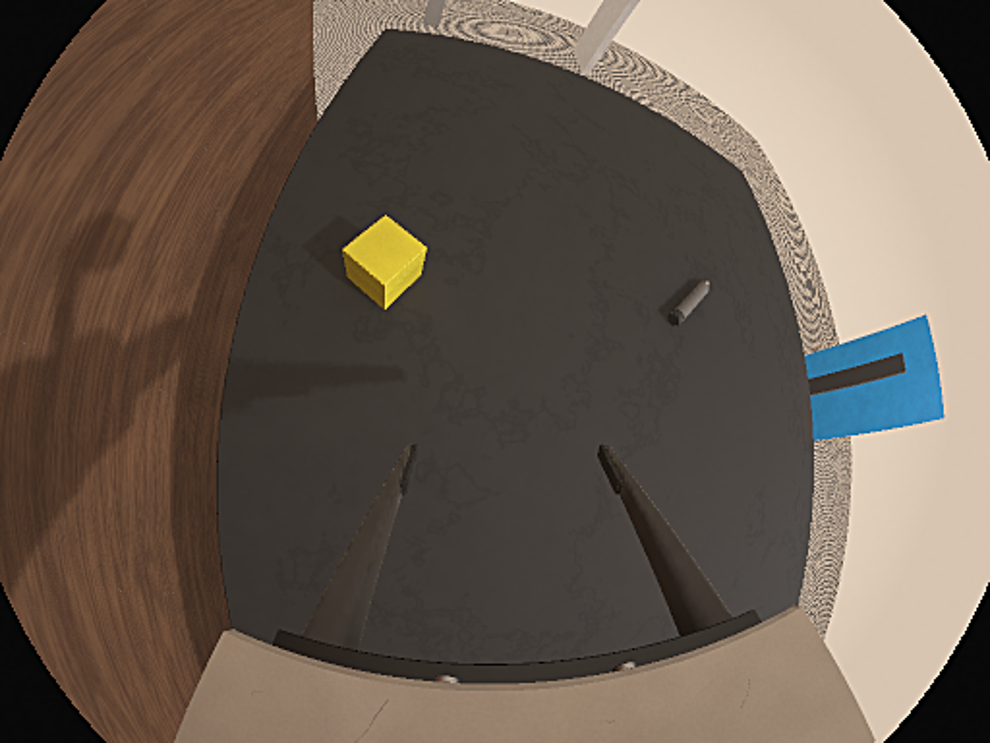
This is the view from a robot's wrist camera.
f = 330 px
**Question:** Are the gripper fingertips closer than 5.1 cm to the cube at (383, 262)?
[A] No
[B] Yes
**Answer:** [A] No

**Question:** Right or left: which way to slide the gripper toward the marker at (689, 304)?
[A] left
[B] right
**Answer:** [B] right

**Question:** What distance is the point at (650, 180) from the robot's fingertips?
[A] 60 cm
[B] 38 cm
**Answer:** [B] 38 cm

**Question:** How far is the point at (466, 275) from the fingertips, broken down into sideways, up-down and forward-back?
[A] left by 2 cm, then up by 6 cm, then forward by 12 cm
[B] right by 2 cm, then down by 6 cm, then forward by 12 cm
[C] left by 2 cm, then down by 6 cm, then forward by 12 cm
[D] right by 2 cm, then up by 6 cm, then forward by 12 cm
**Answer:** [A] left by 2 cm, then up by 6 cm, then forward by 12 cm

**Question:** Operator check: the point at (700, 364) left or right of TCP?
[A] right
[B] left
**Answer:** [A] right

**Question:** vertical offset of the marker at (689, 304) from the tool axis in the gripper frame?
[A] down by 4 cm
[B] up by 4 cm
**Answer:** [B] up by 4 cm

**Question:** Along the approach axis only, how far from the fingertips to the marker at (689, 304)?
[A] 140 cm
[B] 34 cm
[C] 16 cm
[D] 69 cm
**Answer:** [C] 16 cm

